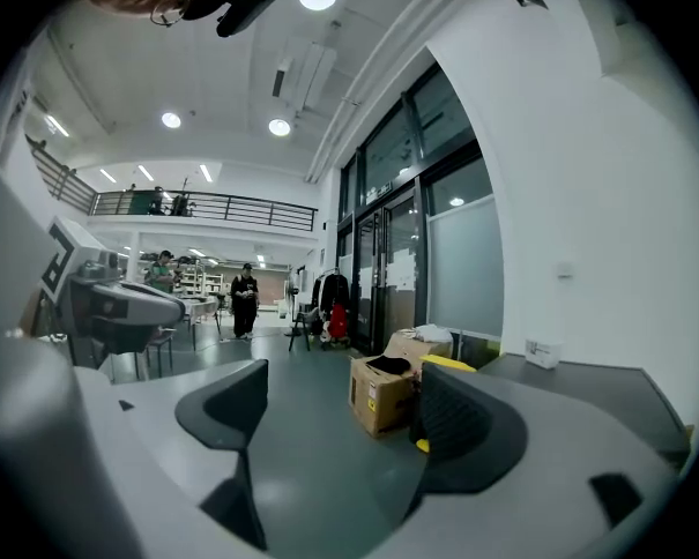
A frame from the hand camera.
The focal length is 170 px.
The spot at column 272, row 276 or the cardboard box seen at column 383, row 399: which one is farther away from the camera? Answer: The spot at column 272, row 276
How distant is the spot at column 297, row 236 from the spot at column 307, row 203? Answer: ~1.27 meters
How far away from the viewer does the spot at column 352, row 407 sit? Answer: ~1.34 meters
what is distance of the spot at column 297, row 236 to the camera Answer: ~4.90 meters
